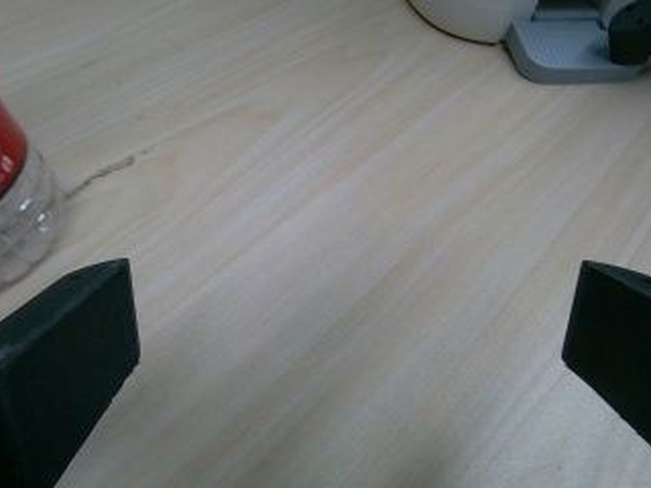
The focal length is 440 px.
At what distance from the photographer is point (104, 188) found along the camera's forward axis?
7.32 inches

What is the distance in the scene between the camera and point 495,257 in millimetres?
172

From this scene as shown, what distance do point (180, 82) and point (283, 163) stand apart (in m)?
0.083

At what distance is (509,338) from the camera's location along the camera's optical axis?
6.00 inches

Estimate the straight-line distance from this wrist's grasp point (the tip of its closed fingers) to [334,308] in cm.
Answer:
4.6

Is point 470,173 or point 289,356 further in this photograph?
point 470,173

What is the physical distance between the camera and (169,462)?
12.6 centimetres

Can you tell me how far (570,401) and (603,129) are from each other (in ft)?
0.471

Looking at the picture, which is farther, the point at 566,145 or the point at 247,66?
the point at 247,66

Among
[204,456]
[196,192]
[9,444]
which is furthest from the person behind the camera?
[196,192]

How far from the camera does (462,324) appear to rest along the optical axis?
15.5cm

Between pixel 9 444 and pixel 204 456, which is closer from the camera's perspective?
pixel 9 444

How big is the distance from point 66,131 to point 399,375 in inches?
7.36

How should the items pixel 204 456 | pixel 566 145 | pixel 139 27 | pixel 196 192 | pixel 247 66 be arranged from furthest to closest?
pixel 139 27 → pixel 247 66 → pixel 566 145 → pixel 196 192 → pixel 204 456

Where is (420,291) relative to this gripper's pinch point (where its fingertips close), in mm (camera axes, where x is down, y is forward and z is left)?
(10, 48, -28)

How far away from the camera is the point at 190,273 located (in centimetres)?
16.3

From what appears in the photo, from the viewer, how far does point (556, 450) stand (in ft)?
0.433

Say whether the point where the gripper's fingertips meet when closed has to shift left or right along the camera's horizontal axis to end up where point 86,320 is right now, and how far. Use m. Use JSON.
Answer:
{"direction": "left", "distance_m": 0.043}

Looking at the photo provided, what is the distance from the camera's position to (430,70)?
0.242 m

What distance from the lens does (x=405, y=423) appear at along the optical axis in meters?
0.135

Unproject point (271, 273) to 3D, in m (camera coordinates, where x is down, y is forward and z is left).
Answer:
(0.011, 0.165, 0.020)

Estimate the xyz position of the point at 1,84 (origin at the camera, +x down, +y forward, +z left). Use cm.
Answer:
(-8.4, 22.5, 17.1)

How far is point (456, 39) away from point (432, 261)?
0.525ft

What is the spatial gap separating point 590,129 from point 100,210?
9.04 inches

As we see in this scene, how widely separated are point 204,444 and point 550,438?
0.104 meters

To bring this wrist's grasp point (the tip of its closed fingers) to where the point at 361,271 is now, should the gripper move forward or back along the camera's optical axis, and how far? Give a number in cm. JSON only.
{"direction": "forward", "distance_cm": 5.3}

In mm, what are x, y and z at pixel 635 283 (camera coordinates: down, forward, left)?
(7, 74, -51)
